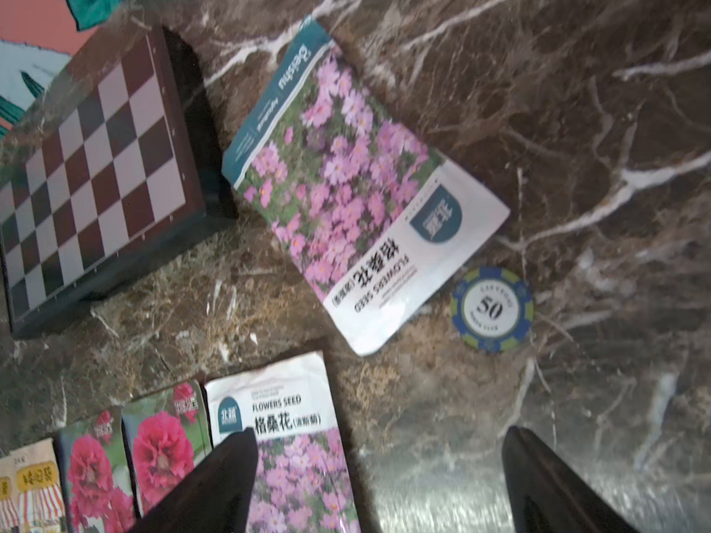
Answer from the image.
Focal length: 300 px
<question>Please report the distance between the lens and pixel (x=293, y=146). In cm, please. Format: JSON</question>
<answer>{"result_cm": 20.4}</answer>
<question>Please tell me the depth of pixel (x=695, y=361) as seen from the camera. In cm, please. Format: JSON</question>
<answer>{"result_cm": 11.8}</answer>
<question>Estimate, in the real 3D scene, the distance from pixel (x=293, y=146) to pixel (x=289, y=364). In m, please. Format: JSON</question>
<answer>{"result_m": 0.133}</answer>
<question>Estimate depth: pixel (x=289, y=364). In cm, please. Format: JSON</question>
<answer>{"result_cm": 19.8}</answer>
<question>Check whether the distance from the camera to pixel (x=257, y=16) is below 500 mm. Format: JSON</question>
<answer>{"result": true}</answer>
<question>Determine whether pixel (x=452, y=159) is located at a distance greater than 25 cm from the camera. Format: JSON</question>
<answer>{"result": false}</answer>
